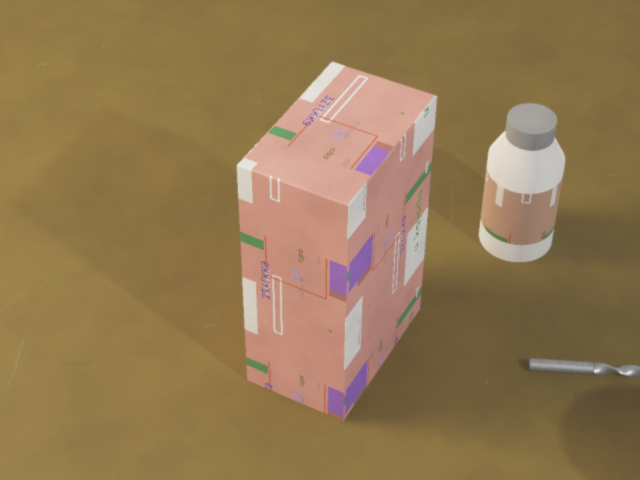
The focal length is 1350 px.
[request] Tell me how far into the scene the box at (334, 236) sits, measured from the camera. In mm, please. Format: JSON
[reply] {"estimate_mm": 677}
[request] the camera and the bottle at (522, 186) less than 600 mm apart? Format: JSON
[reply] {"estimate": false}
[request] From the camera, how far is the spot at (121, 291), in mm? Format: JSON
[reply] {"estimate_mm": 846}
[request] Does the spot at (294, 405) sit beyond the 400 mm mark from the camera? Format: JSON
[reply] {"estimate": true}
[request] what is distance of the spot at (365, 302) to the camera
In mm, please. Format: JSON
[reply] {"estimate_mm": 733}
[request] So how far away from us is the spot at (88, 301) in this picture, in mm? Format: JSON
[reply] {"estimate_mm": 839}
